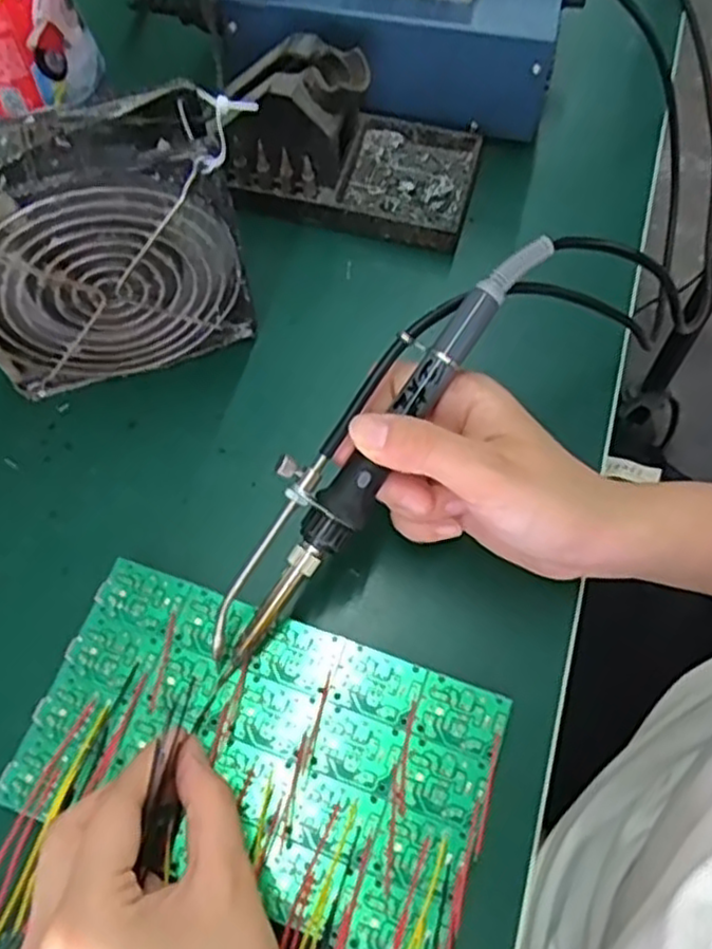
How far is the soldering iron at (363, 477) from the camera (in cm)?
29.8
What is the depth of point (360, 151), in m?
0.367
